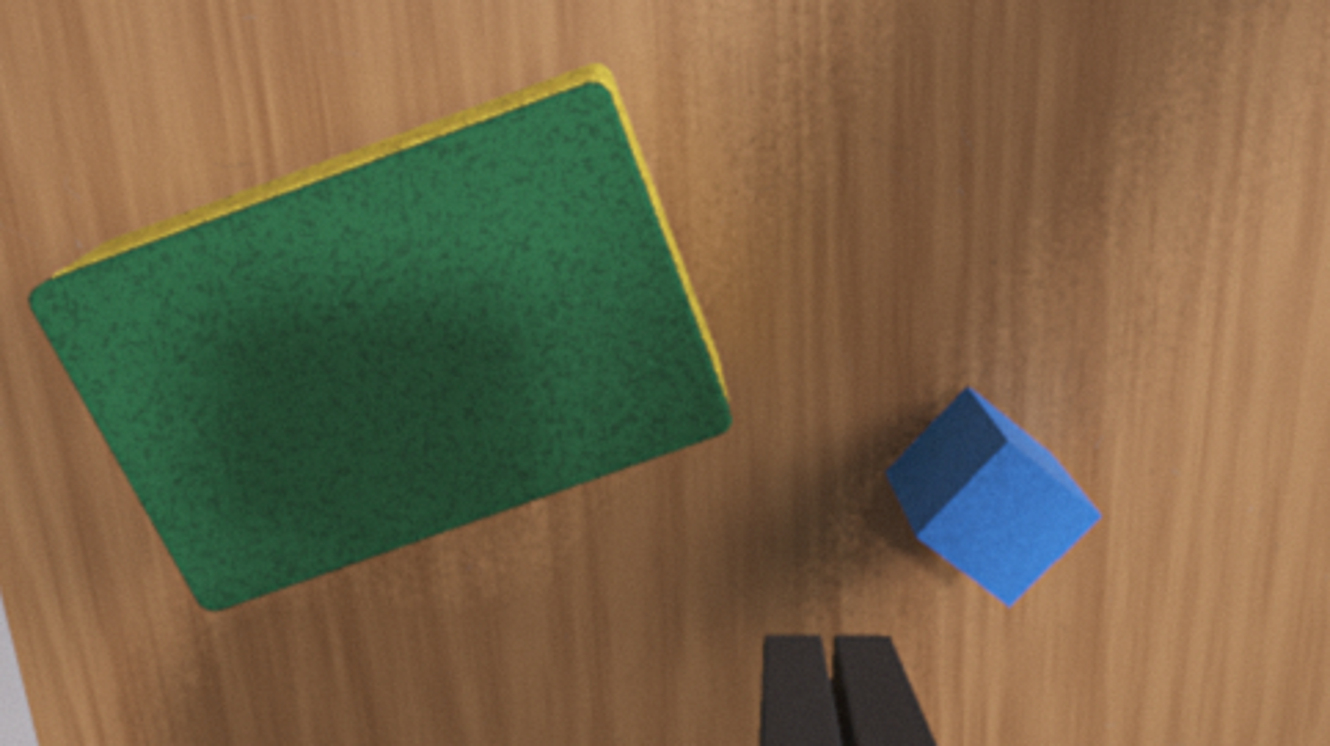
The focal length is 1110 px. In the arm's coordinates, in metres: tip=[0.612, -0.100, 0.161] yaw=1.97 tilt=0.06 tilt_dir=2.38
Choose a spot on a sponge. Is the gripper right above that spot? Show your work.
Sponge: at (392, 342)
Spot straight below the gripper: (712, 289)
Gap right in the picture ≈ -0.058 m
Gap up in the picture ≈ 0.001 m
Picture right, in the arm's axes = (cos(yaw), sin(yaw)) = (cos(1.97), sin(1.97)) = (-0.389, 0.921)
Picture up, in the arm's axes = (-sin(yaw), cos(yaw)) = (-0.921, -0.389)
Move = gap right × picture right + gap up × picture up = -0.058 × (-0.389, 0.921) + 0.001 × (-0.921, -0.389) = (0.022, -0.054) m
Target = tip + move = (0.612, -0.100) + (0.022, -0.054) = (0.634, -0.154) m
Length of the move = √(0.022² + (-0.054)²) = 0.058 m
Lined up (within 0.02 m)? 0.058 ≥ 0.02, so no
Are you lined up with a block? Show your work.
Block: at (989, 496)
Spot straight below the gripper: (712, 289)
Gap right in the picture ≈ 0.053 m
Gap up in the picture ≈ -0.033 m
Picture right, in the arm's axes = (cos(yaw), sin(yaw)) = (cos(1.97), sin(1.97)) = (-0.389, 0.921)
Picture up, in the arm's axes = (-sin(yaw), cos(yaw)) = (-0.921, -0.389)
Move = gap right × picture right + gap up × picture up = 0.053 × (-0.389, 0.921) + (-0.033) × (-0.921, -0.389) = (0.010, 0.062) m
Target = tip + move = (0.612, -0.100) + (0.010, 0.062) = (0.622, -0.038) m
Length of the move = √(0.010² + 0.062²) = 0.063 m
Lined up (within 0.02 m)? 0.063 ≥ 0.02, so no
